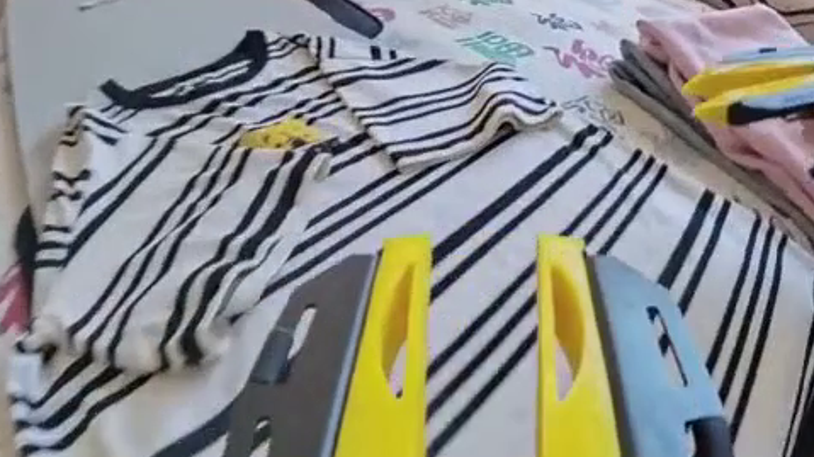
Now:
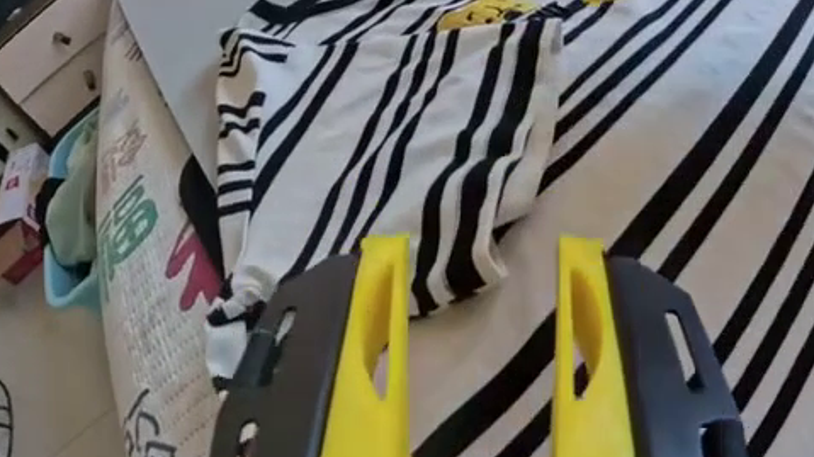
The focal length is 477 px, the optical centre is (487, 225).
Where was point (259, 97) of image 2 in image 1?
[86, 173]
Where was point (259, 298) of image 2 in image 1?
[51, 339]
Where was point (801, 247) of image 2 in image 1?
[453, 361]
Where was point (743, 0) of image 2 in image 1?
[491, 157]
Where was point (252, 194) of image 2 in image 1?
[65, 254]
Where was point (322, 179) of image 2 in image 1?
[118, 253]
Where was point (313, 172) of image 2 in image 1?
[113, 246]
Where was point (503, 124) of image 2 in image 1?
[257, 236]
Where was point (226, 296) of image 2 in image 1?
[29, 332]
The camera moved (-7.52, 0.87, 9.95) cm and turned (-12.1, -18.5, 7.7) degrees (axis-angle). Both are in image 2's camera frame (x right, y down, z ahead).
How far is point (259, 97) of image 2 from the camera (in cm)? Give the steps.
Same point in image 1: (86, 173)
Lens distortion: too large to triangulate
Depth by eye ≈ 37.0 cm
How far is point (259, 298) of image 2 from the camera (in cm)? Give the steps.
Same point in image 1: (51, 339)
Lens distortion: too large to triangulate
Depth by eye ≈ 25.6 cm
